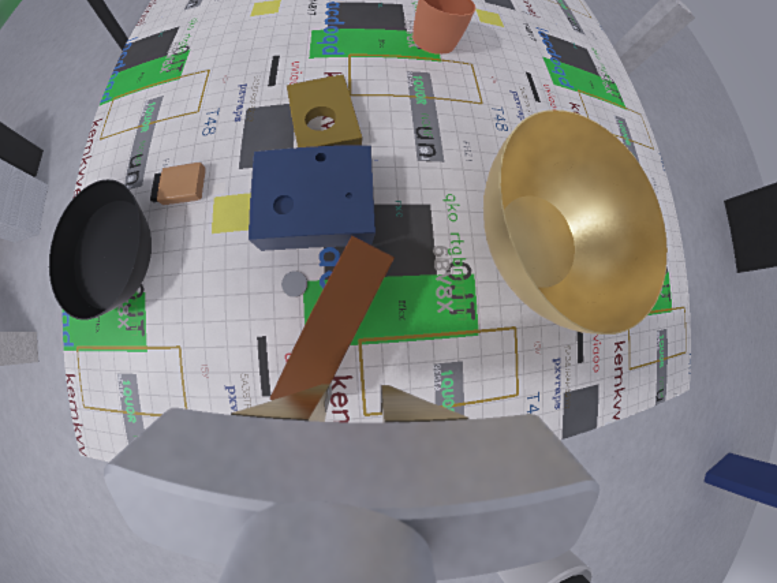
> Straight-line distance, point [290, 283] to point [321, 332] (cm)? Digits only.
6.4
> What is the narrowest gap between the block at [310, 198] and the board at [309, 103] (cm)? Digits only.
0.9
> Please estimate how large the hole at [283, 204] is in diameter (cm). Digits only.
1.4
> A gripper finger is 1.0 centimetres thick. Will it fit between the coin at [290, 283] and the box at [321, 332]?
Yep
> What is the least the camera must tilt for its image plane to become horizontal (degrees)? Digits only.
9
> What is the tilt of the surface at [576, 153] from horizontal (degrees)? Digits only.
69
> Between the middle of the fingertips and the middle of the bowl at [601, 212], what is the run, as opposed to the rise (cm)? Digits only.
18.5
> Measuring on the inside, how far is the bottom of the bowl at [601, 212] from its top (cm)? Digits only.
8.0
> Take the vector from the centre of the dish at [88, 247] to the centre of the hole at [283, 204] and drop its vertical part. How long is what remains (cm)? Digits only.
16.9
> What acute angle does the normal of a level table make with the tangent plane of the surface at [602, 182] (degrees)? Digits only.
23
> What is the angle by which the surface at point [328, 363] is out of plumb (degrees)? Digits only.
90
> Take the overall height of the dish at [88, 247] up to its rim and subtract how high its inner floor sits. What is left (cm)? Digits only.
2.6
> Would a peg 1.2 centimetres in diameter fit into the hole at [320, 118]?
Yep
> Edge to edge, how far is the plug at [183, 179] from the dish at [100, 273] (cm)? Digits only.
1.1
